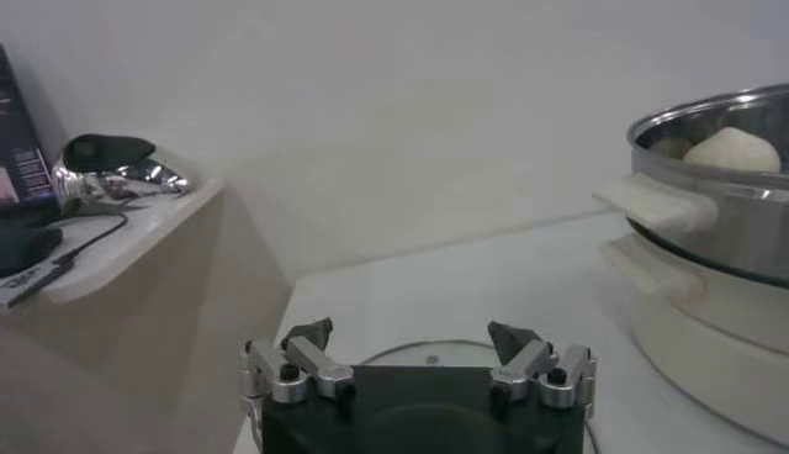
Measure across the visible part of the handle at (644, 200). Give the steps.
Physical size ≈ 8.0 cm
Edge pixels: (606, 187), (713, 225)
Size in pixels = √((713 − 606)² + (225 − 187)²) = 114 px
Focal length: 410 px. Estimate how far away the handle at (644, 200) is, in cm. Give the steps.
Distance from the camera = focal length × physical size ÷ size in pixels = 410 × 8.0 ÷ 114 = 28.8 cm
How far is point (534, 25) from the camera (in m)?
0.600
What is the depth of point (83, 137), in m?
0.592
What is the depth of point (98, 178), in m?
0.588
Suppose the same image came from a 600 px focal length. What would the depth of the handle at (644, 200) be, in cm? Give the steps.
Distance from the camera = focal length × physical size ÷ size in pixels = 600 × 8.0 ÷ 114 = 42.1 cm
